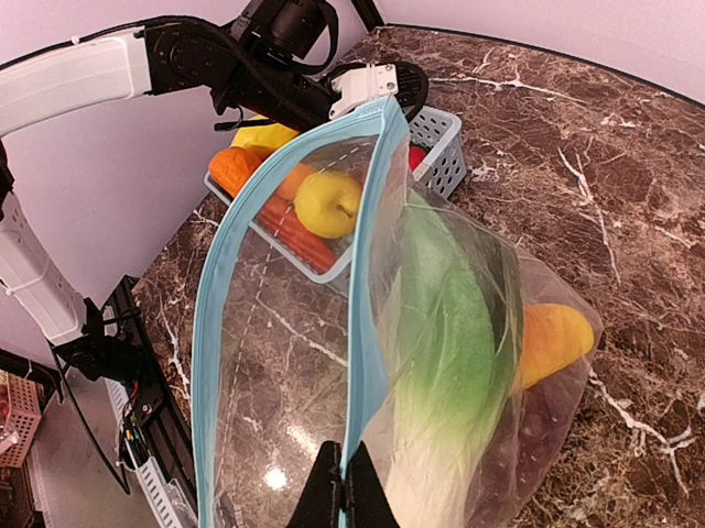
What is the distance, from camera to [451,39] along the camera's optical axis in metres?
0.529

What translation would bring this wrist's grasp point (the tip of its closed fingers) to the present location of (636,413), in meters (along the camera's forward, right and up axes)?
(0.129, 0.235, -0.067)

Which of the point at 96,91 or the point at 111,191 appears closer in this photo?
the point at 96,91

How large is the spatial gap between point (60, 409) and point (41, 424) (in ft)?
0.360

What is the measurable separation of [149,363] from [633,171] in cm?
66.2

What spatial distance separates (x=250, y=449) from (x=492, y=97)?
0.516 m

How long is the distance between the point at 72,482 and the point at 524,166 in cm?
84.7

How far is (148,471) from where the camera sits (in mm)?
412

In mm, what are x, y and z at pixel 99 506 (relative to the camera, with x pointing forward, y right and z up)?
(422, -381, -380)

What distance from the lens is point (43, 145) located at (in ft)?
1.452

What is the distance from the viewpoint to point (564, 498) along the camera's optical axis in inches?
8.70

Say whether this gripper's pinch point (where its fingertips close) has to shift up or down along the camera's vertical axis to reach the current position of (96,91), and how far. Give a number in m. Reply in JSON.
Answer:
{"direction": "up", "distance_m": 0.191}

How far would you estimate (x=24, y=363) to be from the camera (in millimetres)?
556

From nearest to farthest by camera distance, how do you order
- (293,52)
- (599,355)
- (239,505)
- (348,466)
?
(348,466) < (599,355) < (293,52) < (239,505)

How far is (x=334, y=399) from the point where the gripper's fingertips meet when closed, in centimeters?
27.0

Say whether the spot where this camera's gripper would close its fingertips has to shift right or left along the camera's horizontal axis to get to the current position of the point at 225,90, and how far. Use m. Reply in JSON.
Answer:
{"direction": "left", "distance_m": 0.104}

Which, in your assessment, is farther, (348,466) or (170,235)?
(170,235)

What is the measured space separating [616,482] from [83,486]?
0.728 m

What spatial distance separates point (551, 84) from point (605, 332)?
32.5 centimetres

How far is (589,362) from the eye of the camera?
26.0 cm

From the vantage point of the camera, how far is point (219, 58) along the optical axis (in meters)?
0.268

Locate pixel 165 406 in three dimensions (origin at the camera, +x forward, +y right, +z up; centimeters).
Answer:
(44.8, -23.9, -19.2)

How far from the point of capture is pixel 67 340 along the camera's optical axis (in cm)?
37.8

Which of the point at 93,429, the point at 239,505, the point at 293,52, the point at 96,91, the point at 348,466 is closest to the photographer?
the point at 348,466

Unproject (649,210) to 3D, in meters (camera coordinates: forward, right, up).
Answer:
(0.282, 0.300, 0.053)

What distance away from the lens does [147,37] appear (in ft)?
0.751
